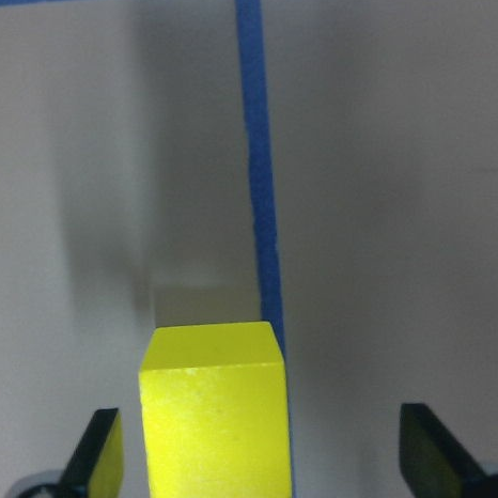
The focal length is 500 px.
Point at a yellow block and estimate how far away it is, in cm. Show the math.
Position in the image: (213, 379)
Endpoints: (143, 416), (287, 409)
Apparent size = sqrt((287 - 143)**2 + (416 - 409)**2) = 144 px
True size ~ 5.1 cm
Distance = focal length * true size / apparent size = 500 * 5.1 / 144 = 17.7 cm
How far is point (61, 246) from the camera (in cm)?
21.2
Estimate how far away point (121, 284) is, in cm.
21.5
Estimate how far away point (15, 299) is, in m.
0.21
